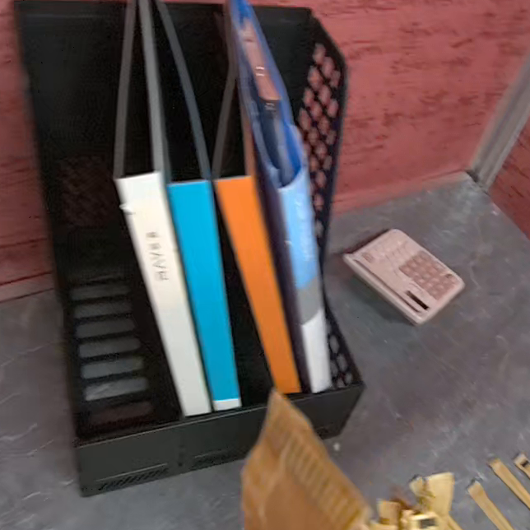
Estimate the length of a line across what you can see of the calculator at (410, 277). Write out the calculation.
Actual span ≈ 11.9 cm
Endpoints: (370, 242), (443, 306)
Span in the image = √((443 − 370)² + (306 − 242)²) = 97 px
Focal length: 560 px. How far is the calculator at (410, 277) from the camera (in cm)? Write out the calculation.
Distance from the camera = focal length × actual span ÷ span in the image = 560 × 11.9 ÷ 97 = 68.7 cm
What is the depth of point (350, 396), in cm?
50.5
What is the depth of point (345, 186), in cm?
78.5
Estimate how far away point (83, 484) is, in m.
0.460
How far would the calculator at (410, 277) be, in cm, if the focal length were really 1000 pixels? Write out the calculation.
Distance from the camera = focal length × actual span ÷ span in the image = 1000 × 11.9 ÷ 97 = 122.7 cm
